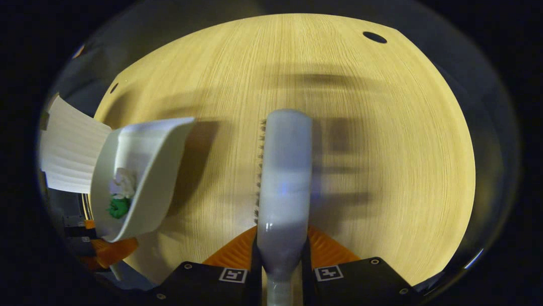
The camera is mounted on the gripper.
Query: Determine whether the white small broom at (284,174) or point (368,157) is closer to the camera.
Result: the white small broom at (284,174)
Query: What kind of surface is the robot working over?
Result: A light wood-grain tabletop
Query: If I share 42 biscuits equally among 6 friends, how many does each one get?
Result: Each friend gets 7 biscuits.
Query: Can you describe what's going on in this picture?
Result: A gripper with orange fingers is holding a pale brush with bristles along one side over a light wooden table. To the left is a white scoop-like container with a crumpled green piece and a pale pinkish piece inside. The view is through a wide, rounded lens with dark edges.
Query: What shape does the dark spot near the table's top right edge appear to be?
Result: Oval
